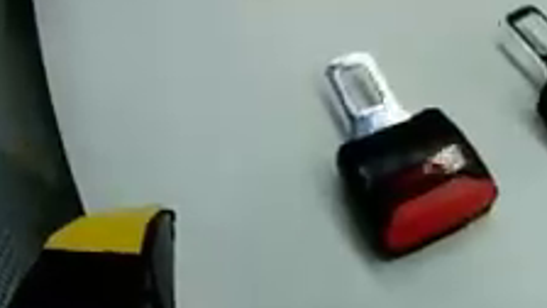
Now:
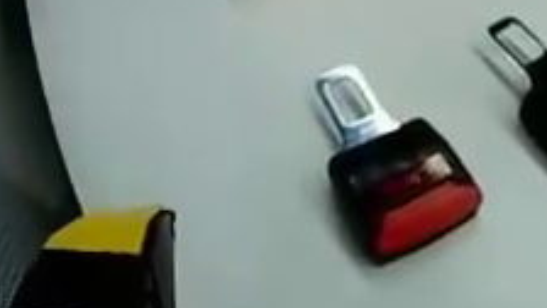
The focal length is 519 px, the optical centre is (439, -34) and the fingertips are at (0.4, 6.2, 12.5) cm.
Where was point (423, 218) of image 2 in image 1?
[435, 212]
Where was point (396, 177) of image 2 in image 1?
[408, 169]
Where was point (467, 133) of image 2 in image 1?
[483, 124]
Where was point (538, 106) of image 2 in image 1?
out of view
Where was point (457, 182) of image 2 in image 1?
[472, 175]
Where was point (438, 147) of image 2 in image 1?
[453, 139]
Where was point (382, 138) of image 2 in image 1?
[393, 127]
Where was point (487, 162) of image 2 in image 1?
[503, 155]
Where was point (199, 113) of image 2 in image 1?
[204, 99]
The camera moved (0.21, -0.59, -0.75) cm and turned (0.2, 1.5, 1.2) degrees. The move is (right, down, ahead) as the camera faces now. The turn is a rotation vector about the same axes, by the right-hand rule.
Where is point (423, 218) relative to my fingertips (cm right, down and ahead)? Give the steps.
Match in image 1: (435, 212)
Lens distortion: too large to triangulate
Depth by eye ≈ 18.6 cm
Right of the camera ≈ -0.6 cm
Down from the camera ≈ 9.9 cm
Offset = (right, down, depth) − fingertips = (-0.6, 9.9, 18.6) − (0.4, 6.2, 12.5) = (-1.0, 3.7, 6.1) cm
Would closing now pinch that exact spot? no
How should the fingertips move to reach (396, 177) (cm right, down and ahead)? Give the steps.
Match in image 1: (408, 169)
Lens distortion: too large to triangulate
Depth by eye ≈ 19.1 cm
Right of the camera ≈ -1.7 cm
Down from the camera ≈ 8.3 cm
Offset = (right, down, depth) − fingertips = (-1.7, 8.3, 19.1) − (0.4, 6.2, 12.5) = (-2.1, 2.1, 6.6) cm
Would closing now pinch that exact spot? no
